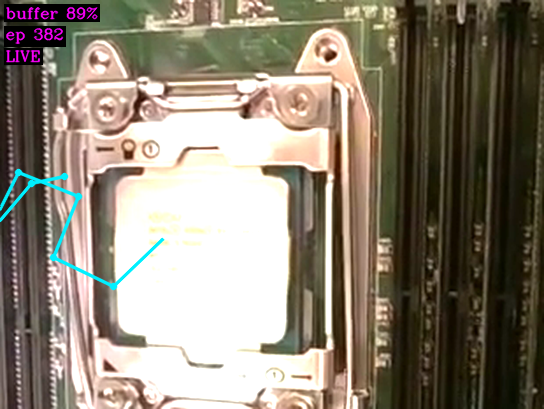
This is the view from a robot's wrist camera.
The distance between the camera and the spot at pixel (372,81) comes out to 15.6 cm.
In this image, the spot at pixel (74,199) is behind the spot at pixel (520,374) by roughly 2.5 cm.
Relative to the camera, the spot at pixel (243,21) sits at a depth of 16.4 cm.
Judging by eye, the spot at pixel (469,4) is 14.5 cm from the camera.
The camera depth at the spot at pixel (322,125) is 15.4 cm.
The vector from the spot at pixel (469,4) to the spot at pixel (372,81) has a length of 2.5 cm.
